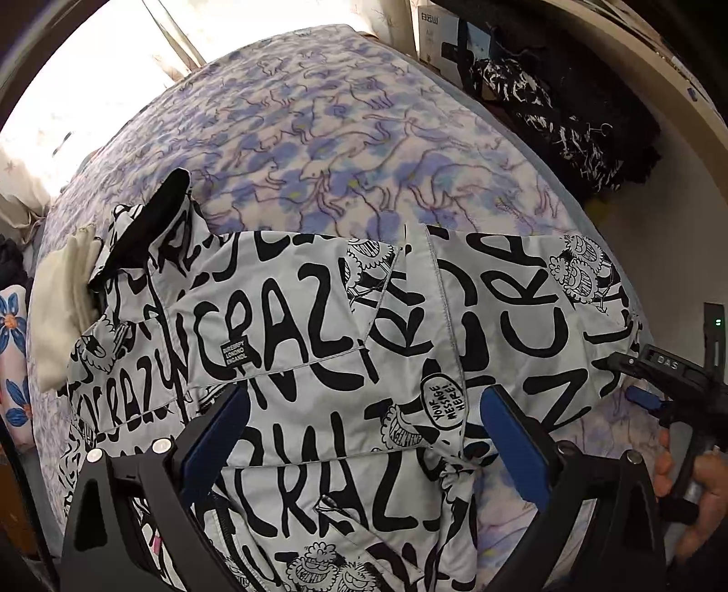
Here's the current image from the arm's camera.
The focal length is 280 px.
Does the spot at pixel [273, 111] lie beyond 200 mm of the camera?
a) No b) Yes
b
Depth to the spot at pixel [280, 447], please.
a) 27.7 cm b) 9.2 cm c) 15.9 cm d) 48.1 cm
a
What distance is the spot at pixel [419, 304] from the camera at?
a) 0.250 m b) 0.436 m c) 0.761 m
a
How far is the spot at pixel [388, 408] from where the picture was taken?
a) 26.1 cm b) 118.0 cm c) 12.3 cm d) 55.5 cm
a
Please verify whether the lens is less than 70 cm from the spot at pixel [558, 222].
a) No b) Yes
b
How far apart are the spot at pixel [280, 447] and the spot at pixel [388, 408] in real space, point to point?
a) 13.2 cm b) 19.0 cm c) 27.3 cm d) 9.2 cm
a
